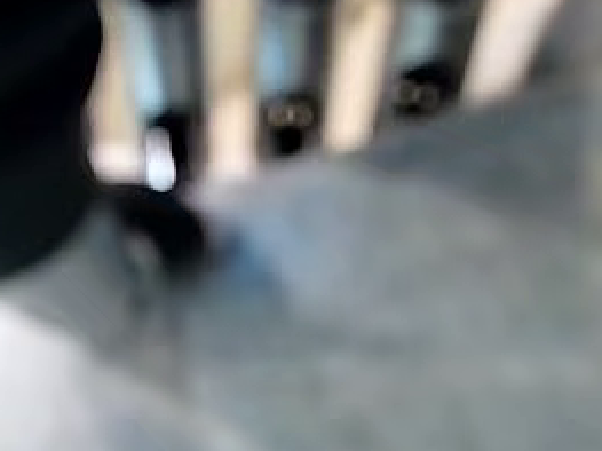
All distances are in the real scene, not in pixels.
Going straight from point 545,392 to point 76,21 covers 66 millimetres.
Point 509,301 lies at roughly 94 millimetres from the camera.
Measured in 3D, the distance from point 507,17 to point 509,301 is 47 millimetres.
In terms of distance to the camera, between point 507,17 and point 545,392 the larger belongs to point 507,17.
